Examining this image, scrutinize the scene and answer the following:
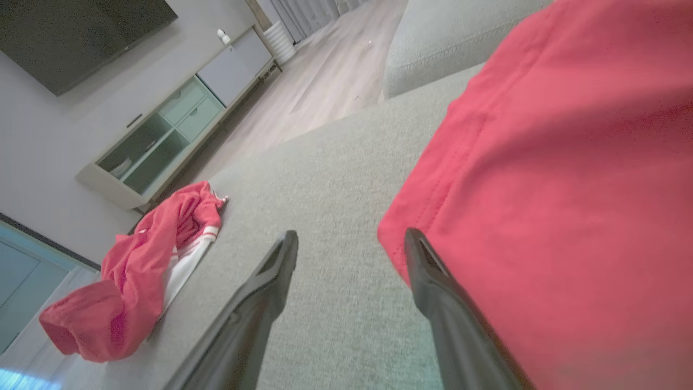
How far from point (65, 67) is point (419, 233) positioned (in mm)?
2532

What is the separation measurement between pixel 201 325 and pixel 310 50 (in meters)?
3.190

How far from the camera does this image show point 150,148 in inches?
71.71

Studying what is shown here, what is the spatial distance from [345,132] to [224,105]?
2.296 metres

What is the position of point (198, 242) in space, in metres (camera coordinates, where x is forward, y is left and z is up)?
(0.311, 0.174, -0.030)

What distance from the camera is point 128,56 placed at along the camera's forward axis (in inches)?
77.28

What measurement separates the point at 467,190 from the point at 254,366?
0.283 feet

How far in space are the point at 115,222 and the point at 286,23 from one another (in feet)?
10.346

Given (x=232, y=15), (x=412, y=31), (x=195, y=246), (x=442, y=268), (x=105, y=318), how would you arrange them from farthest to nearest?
(x=232, y=15)
(x=412, y=31)
(x=195, y=246)
(x=105, y=318)
(x=442, y=268)

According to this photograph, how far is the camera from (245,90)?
2.384 m

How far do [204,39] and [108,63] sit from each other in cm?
99.6

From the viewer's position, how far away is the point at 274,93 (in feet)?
7.781

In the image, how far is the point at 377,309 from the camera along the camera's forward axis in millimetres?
144

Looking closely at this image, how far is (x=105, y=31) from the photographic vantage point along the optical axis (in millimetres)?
1776

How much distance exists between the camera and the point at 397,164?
0.207 m

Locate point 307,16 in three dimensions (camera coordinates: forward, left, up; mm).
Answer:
(3316, 504, 2534)

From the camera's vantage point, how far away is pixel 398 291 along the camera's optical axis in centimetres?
14.3

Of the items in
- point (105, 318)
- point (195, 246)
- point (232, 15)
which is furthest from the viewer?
point (232, 15)

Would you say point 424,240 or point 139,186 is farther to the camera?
point 139,186

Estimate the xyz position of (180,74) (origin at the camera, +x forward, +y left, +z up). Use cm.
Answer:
(227.9, 145.6, 124.4)

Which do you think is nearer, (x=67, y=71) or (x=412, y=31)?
(x=412, y=31)

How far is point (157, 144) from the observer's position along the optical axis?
5.951 ft

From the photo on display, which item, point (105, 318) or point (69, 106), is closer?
point (105, 318)
